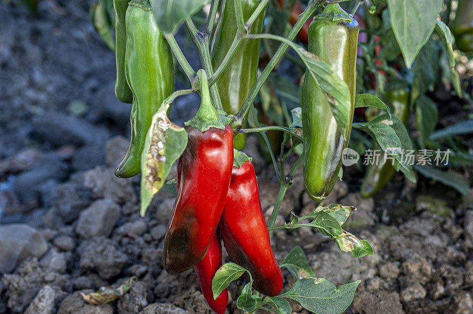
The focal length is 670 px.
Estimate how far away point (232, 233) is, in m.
0.552
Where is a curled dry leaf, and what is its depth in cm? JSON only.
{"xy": [159, 155], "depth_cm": 45.8}
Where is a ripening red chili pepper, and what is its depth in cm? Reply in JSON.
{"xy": [198, 187], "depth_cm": 49.9}
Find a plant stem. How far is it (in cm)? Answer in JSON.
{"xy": [204, 58], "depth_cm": 51.7}
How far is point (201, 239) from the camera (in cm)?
51.9
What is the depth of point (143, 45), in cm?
51.5
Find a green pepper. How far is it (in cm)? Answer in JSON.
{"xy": [317, 108], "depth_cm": 52.2}
